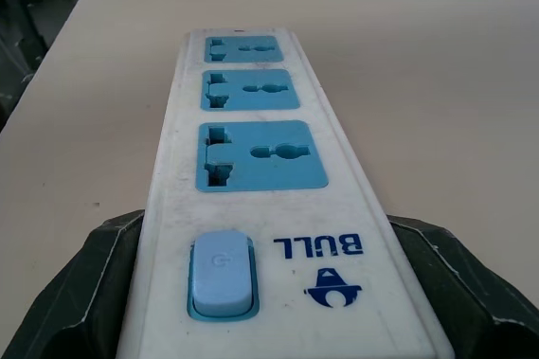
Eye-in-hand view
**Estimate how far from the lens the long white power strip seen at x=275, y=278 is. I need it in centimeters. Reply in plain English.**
Along the camera's viewing axis, the long white power strip seen at x=275, y=278 is 7.0 centimeters out.

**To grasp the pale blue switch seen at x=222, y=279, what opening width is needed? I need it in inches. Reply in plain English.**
A grasp on the pale blue switch seen at x=222, y=279 requires a jaw opening of about 0.4 inches.

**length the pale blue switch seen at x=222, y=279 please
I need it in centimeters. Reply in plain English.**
Measured along its longest side, the pale blue switch seen at x=222, y=279 is about 1.6 centimeters.

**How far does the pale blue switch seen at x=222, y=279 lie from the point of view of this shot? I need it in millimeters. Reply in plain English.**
The camera sees the pale blue switch seen at x=222, y=279 at a depth of 66 millimeters.

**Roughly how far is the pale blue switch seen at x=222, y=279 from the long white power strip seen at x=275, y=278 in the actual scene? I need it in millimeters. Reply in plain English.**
Straight-line distance, the pale blue switch seen at x=222, y=279 to the long white power strip seen at x=275, y=278: 10 millimeters.

